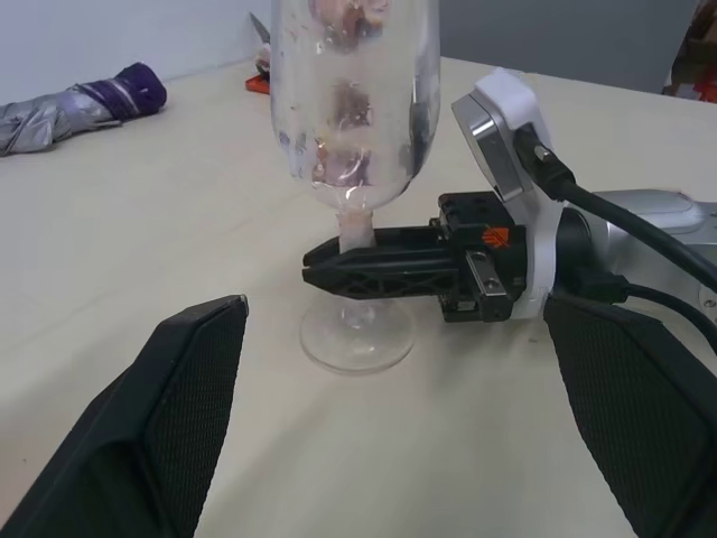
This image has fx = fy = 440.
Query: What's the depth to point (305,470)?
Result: 19.6 cm.
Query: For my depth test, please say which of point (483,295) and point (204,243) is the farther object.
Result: Point (204,243).
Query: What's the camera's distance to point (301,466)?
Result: 19.7 cm.
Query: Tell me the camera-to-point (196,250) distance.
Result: 32.3 cm.
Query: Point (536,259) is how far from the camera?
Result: 19.9 cm.
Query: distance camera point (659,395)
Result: 6.7 cm.
